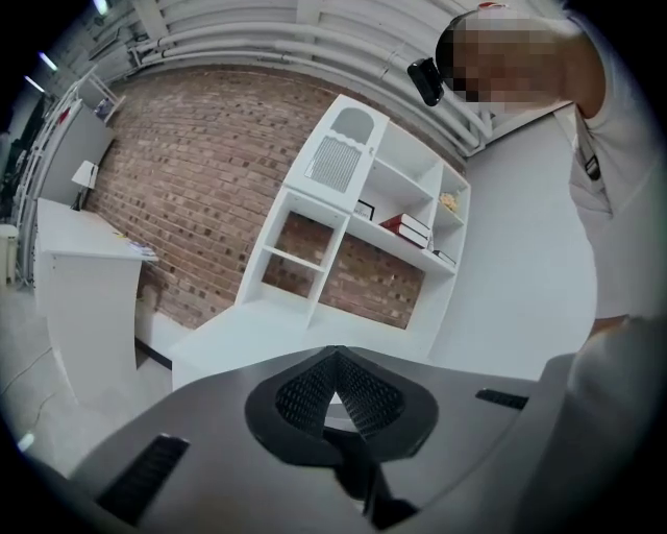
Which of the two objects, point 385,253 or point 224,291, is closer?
point 224,291

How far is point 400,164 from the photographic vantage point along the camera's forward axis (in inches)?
36.24

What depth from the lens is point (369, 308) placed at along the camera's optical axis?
1000 mm

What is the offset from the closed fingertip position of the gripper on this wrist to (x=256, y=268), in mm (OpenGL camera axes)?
(-318, 53, -479)

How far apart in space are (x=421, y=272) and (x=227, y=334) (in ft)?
3.92

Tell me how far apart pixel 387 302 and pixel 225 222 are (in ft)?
3.72

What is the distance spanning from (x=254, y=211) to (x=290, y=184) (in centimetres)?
39.6

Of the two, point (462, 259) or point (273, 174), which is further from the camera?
point (462, 259)

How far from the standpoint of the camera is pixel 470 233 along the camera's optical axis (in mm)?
1077

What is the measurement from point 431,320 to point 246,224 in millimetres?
1227

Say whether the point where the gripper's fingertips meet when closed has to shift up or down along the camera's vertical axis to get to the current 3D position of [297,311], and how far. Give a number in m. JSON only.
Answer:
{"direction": "down", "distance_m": 0.162}

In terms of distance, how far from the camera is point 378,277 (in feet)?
3.31

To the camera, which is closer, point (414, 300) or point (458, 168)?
point (414, 300)

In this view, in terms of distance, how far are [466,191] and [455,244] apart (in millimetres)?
413

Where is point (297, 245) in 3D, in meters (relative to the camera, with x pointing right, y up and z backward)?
(-0.213, 0.131, -0.881)

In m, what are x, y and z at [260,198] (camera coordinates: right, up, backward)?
(-0.438, 0.410, -0.829)

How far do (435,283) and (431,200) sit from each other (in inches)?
20.01

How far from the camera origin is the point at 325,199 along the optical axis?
1.937 ft

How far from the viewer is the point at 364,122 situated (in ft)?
2.04

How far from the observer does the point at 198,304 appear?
30.07 inches

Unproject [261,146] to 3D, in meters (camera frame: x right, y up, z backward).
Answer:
(-0.473, 0.785, -0.808)

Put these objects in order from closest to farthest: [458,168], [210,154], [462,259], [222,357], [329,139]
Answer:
[222,357]
[329,139]
[210,154]
[462,259]
[458,168]

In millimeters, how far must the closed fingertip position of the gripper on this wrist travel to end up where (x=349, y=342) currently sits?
600

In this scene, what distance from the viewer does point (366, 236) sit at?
2.684 ft

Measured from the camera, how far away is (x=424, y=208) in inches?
31.07

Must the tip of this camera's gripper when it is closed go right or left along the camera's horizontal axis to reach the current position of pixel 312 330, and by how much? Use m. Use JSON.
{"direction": "left", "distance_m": 0.102}

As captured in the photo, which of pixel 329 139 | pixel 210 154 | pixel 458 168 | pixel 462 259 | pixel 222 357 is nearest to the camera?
pixel 222 357
